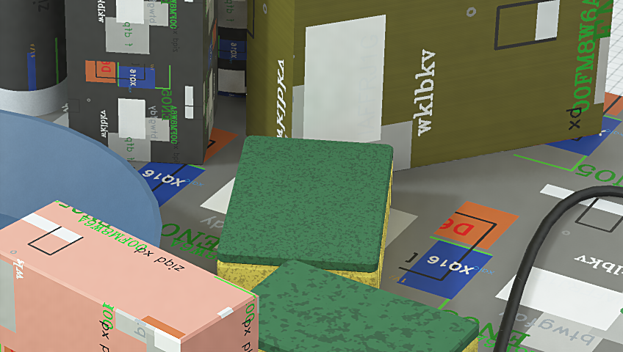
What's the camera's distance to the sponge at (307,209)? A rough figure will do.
107 cm
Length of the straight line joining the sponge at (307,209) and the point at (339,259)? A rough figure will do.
5 cm
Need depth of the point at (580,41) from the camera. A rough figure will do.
117 cm
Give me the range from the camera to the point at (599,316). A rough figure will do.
106 cm
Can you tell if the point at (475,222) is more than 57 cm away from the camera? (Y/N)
Y
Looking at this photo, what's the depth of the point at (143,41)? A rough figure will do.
114 cm
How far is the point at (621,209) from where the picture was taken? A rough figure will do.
114 cm
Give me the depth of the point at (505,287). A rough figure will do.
108 cm
